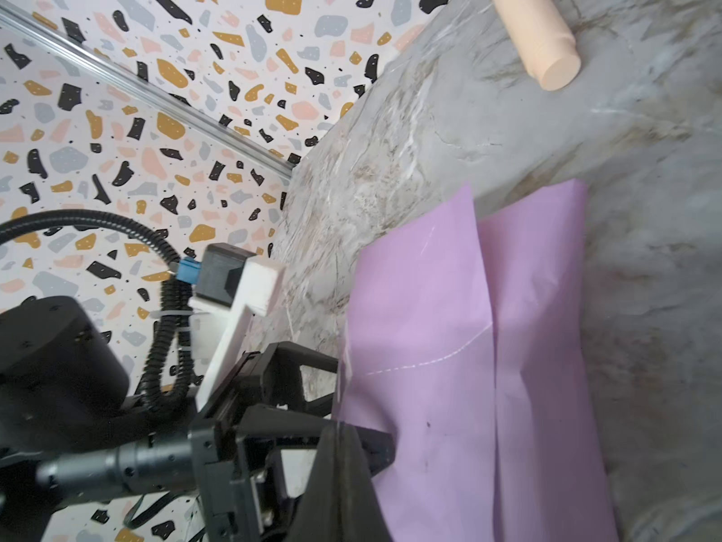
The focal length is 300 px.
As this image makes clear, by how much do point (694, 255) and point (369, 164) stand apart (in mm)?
366

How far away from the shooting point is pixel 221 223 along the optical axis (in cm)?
74.7

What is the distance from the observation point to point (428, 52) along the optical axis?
422mm

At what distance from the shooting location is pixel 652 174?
7.06 inches

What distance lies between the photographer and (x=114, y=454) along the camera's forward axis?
0.543ft

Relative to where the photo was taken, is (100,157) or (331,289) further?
(100,157)

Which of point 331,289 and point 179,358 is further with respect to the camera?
point 331,289

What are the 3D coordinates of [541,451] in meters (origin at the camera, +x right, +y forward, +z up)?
(0.067, 0.120, -0.063)

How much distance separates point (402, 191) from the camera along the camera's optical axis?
367 mm

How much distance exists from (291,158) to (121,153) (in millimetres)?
396

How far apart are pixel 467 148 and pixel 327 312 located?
25.2 cm

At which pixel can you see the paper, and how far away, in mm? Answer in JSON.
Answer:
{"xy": [474, 351], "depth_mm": 138}

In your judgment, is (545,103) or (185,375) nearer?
(185,375)

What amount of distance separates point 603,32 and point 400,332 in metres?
0.248

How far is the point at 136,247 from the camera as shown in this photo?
632mm

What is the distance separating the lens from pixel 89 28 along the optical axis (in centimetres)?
56.0

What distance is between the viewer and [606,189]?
7.68 inches

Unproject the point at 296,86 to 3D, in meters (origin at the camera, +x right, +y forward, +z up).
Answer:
(-0.138, 0.623, 0.362)
